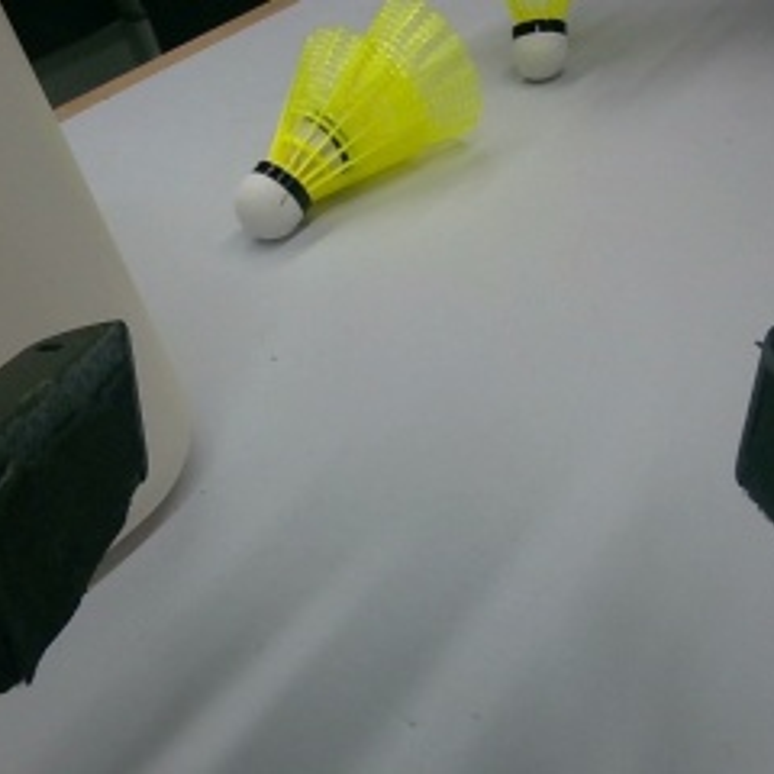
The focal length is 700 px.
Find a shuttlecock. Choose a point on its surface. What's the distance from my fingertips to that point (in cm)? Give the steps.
Where the fingertips would meet: at (424, 357), depth ≈ 10.8 cm
Shuttlecock: at (382, 101), depth ≈ 27.6 cm
Forward = object depth − fingertip depth = 27.6 − 10.8 = 16.8 cm
Right of the fingertips ≈ -0.9 cm
Down from the fingertips ≈ -10.9 cm
Distance = √(forward² + right² + down²) = √(16.8² + (-0.9)² + (-10.9)²) = 20.0 cm
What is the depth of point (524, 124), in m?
0.321
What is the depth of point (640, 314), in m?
0.215
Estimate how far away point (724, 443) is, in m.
0.174
